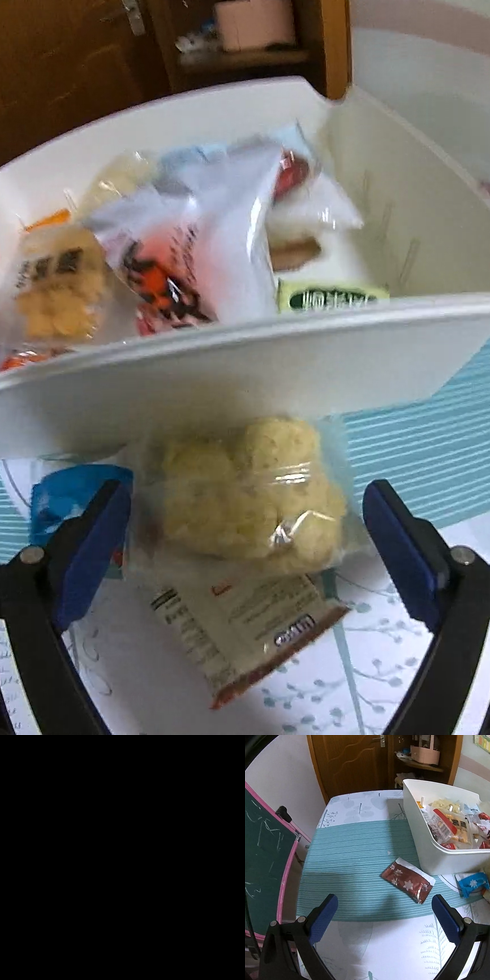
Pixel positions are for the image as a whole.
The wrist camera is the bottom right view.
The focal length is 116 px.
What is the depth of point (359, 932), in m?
0.154
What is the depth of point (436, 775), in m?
0.684
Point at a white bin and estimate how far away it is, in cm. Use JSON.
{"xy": [439, 859], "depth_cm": 14.4}
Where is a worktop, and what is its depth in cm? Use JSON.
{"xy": [350, 855], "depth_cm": 22.7}
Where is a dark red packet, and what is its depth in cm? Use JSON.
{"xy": [406, 881], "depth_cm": 18.2}
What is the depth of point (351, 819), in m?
0.287
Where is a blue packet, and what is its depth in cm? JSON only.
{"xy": [472, 884], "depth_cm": 16.5}
